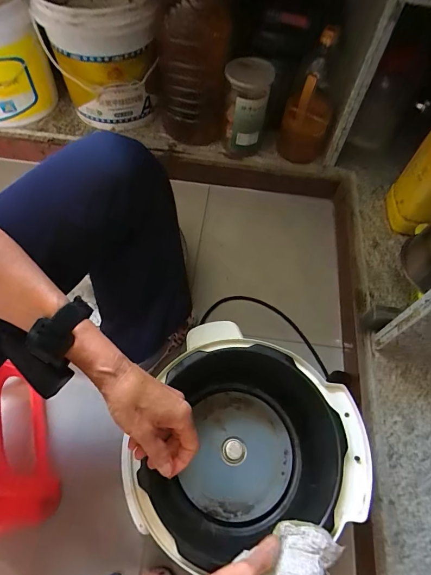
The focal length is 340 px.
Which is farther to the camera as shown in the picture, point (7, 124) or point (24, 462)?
point (7, 124)

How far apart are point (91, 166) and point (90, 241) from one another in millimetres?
89

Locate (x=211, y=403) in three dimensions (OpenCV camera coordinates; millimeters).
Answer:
(-7, 188, 558)

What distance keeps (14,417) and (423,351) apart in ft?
2.46

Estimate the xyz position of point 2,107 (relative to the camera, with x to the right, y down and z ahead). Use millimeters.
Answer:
(-510, -431, 824)

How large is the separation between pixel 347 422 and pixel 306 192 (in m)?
0.62

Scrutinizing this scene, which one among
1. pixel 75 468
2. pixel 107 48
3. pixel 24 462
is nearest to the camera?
pixel 24 462

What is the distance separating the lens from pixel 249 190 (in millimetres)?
915

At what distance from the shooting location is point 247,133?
0.80m

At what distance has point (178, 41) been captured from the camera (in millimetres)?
662

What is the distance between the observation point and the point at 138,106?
32.73 inches

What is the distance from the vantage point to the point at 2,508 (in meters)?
0.44

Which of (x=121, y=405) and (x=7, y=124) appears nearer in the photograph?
(x=121, y=405)

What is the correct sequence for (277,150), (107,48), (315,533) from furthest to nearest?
1. (277,150)
2. (107,48)
3. (315,533)

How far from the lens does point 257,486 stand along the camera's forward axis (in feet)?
1.64

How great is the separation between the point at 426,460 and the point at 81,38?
3.142 feet

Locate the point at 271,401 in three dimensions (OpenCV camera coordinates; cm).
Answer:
(9.3, 18.9, 57.1)

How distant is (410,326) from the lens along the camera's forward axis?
51.9 centimetres

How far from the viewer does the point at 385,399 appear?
0.58m

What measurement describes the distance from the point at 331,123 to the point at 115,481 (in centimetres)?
86.3

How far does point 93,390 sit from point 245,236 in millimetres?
477

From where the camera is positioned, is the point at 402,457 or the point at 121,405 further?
the point at 402,457

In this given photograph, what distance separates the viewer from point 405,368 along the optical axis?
0.60 m
